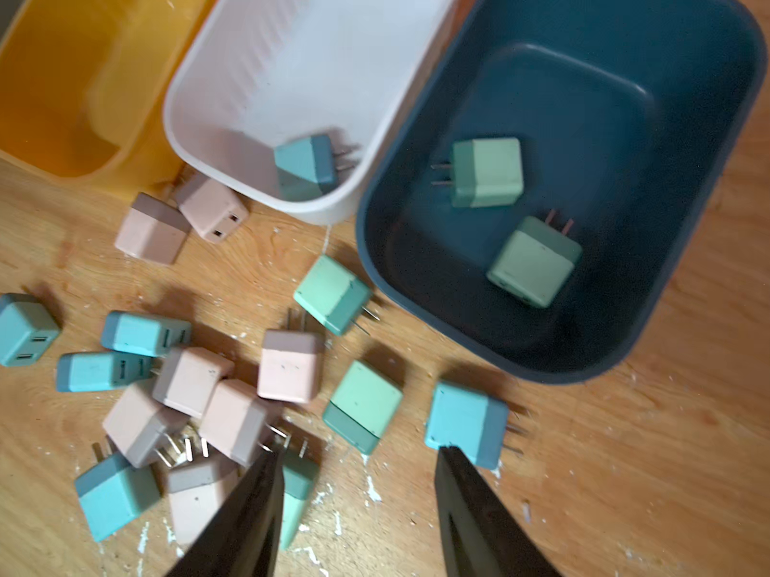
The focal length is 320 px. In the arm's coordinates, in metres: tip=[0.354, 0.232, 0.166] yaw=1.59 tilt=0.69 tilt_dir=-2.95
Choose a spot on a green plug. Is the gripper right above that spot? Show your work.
Green plug: pixel (364, 400)
Where the gripper would land: (387, 406)
Error right in the picture: about -0.015 m
Error up in the picture: about 0.003 m
Picture right, in the arm's axes = (cos(yaw), sin(yaw)) = (cos(1.59), sin(1.59)) = (-0.019, 1.000)
Picture up, in the arm's axes = (-sin(yaw), cos(yaw)) = (-1.000, -0.019)
Move = error right * picture right + error up * picture up = -0.015 * (-0.019, 1.000) + 0.003 * (-1.000, -0.019) = (-0.003, -0.015) m
Goal = tip + move = (0.354, 0.232) + (-0.003, -0.015) = (0.351, 0.217) m
Distance to move = sqrt((-0.003)^2 + (-0.015)^2) = 0.015 m
Lined up (within 0.02 m)? 0.015 < 0.02, so yes
